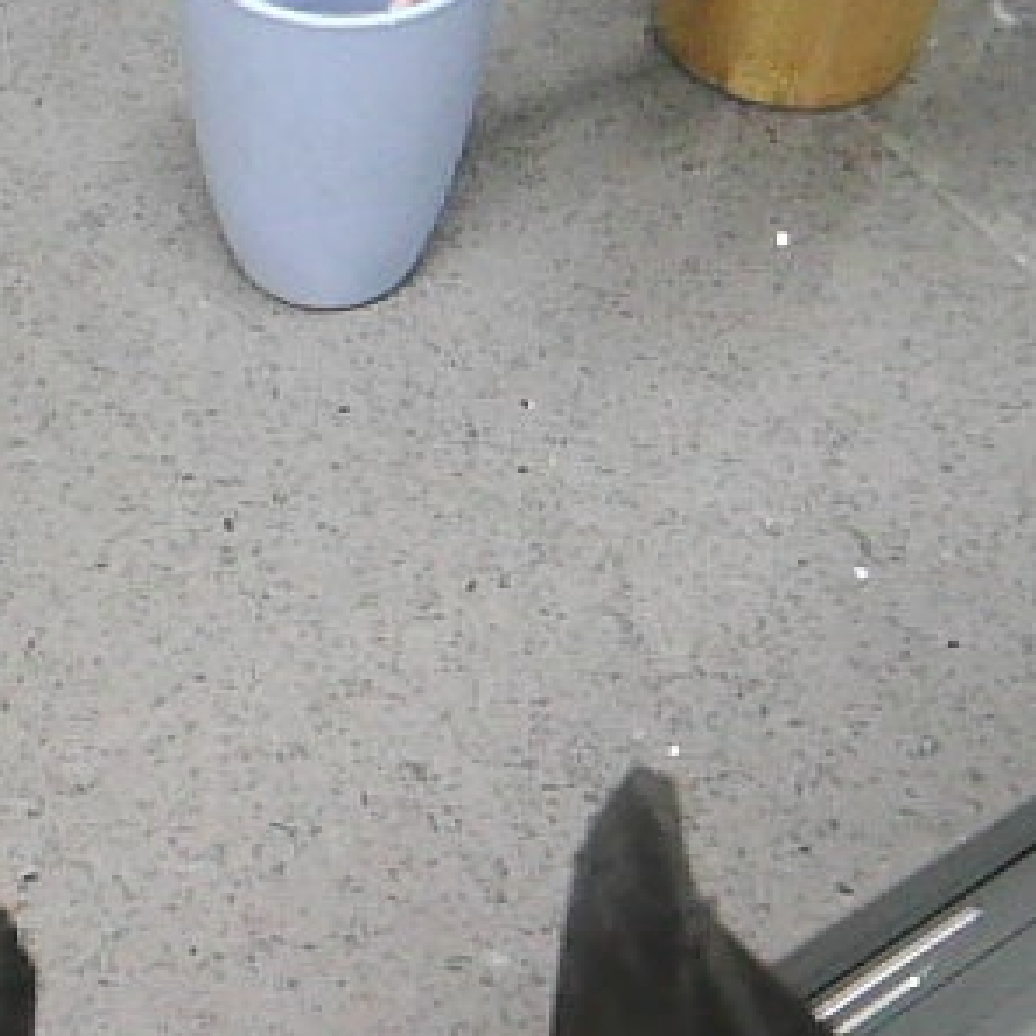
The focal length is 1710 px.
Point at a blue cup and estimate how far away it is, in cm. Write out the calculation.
Position in the image: (334, 99)
Endpoints: (190, 73), (481, 73)
Size in the image = 481 - 190 = 291 px
Actual size ~ 6.7 cm
Distance = focal length * actual size / size in the image = 1710 * 6.7 / 291 = 39.4 cm
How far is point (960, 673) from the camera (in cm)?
40.4
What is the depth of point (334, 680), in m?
0.401
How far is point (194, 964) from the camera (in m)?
0.363
